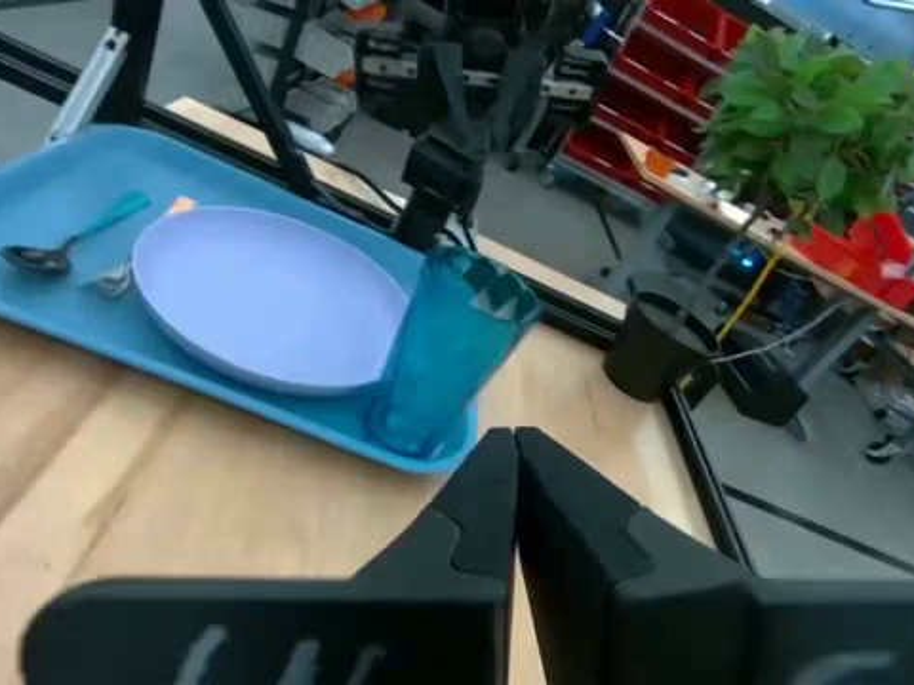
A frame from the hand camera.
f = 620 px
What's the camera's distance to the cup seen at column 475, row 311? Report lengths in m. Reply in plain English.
The camera is separated from the cup seen at column 475, row 311 by 0.396 metres.
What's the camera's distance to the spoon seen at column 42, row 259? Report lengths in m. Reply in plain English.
The camera is separated from the spoon seen at column 42, row 259 by 0.456 metres.
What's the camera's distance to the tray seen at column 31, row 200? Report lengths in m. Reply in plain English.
The camera is separated from the tray seen at column 31, row 200 by 0.517 metres.
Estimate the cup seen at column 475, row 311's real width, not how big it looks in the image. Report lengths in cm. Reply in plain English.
Side to side, the width of the cup seen at column 475, row 311 is about 7.3 centimetres.
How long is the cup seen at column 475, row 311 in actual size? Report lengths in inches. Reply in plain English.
The estimate for the length of the cup seen at column 475, row 311 is 6.2 inches.
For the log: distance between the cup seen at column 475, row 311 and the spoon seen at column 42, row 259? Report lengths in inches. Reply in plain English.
Between the cup seen at column 475, row 311 and the spoon seen at column 42, row 259, the distance is 13.0 inches.
